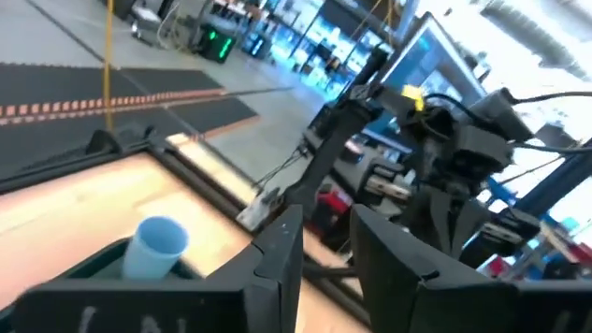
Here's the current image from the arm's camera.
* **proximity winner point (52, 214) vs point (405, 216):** Point (405, 216).
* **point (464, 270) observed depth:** 0.06 m.
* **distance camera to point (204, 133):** 2.70 m.
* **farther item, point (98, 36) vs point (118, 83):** Point (98, 36).
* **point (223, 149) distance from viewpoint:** 2.69 m.
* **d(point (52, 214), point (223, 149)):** 2.23 m.
